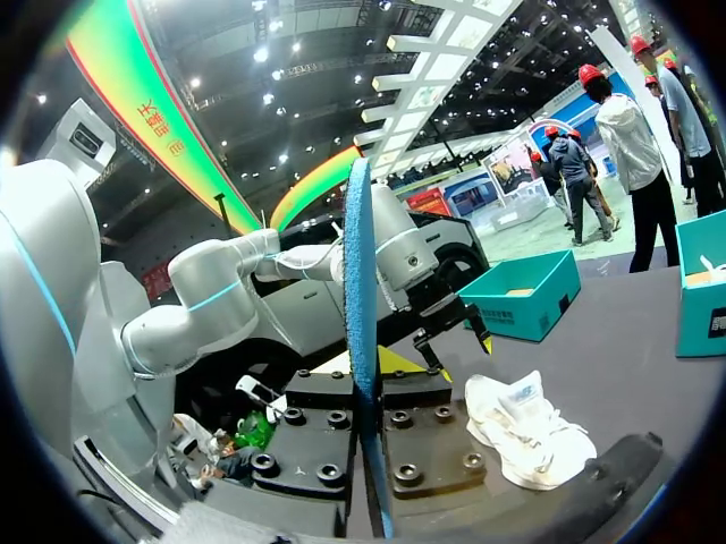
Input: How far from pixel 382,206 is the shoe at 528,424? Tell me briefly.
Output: The 3D distance between the shoe at 528,424 and pixel 382,206 comes to 0.42 meters.
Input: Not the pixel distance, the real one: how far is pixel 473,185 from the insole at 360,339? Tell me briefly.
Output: The real-world distance between pixel 473,185 and the insole at 360,339 is approximately 8.14 meters.
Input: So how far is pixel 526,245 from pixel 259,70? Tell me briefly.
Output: The real-world distance between pixel 526,245 and pixel 259,70 is approximately 6.80 meters.
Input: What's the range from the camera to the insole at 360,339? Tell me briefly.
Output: The range from the camera to the insole at 360,339 is 0.09 meters.
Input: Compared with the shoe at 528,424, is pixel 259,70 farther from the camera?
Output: Yes
